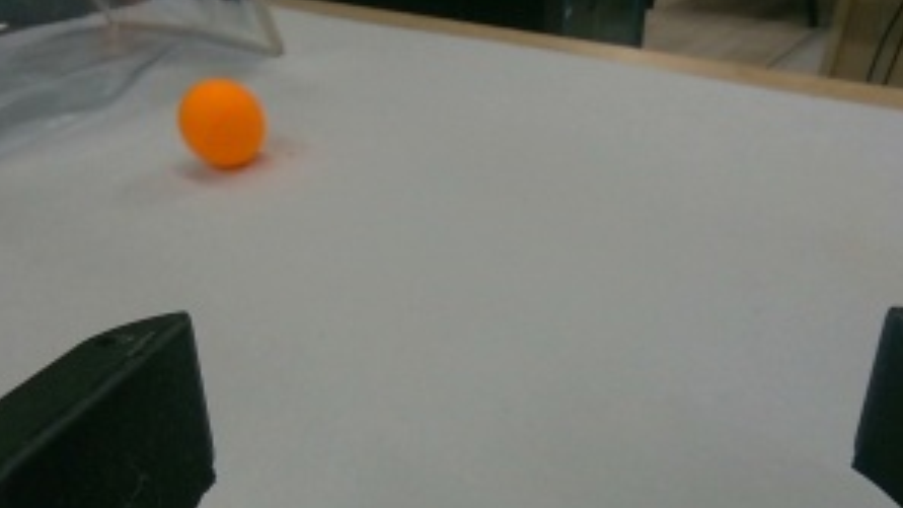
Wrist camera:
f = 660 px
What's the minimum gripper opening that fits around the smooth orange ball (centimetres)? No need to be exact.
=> 4
